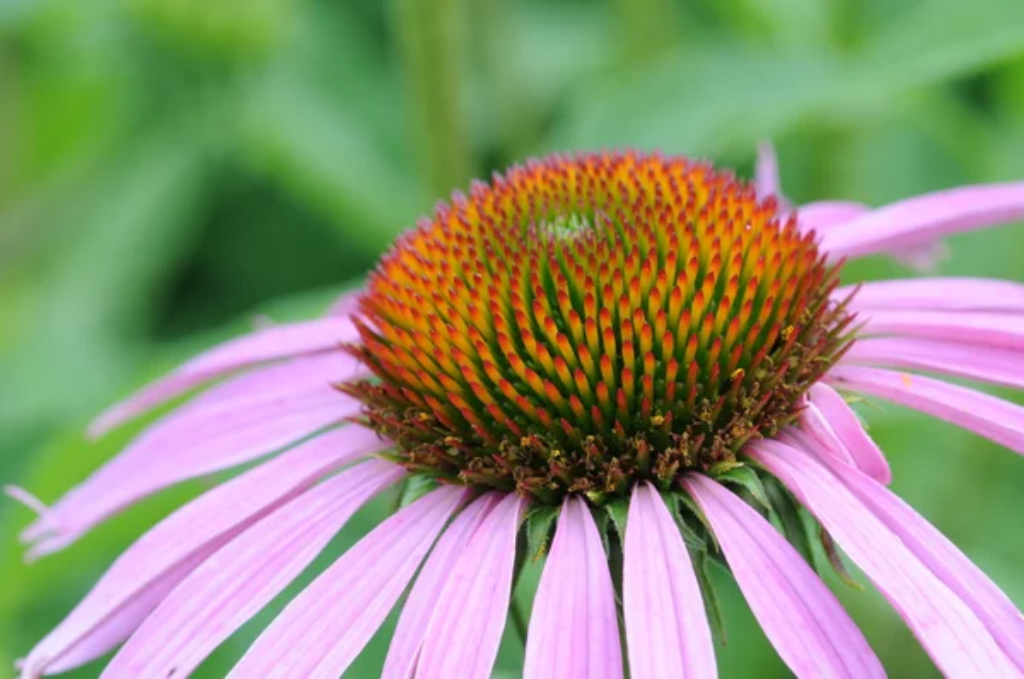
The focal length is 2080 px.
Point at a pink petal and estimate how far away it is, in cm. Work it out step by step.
Pixel: (203, 442)
Opposite edges: (23, 534), (340, 367)
Size in the image = √((340 - 23)² + (534 - 367)²) = 358 px
Actual size ≈ 2.6 cm
Distance = focal length × actual size / size in the image = 2080 × 2.6 / 358 = 15.1 cm
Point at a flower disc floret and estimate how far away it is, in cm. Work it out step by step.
Pixel: (594, 328)
Opposite edges: (345, 386), (833, 287)
Size in the image = √((833 - 345)² + (386 - 287)²) = 498 px
Actual size ≈ 3.4 cm
Distance = focal length × actual size / size in the image = 2080 × 3.4 / 498 = 14.2 cm
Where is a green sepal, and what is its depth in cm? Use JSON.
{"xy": [710, 597], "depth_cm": 12.8}
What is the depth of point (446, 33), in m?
0.19
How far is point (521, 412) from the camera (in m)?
0.14
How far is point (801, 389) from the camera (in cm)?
13.5
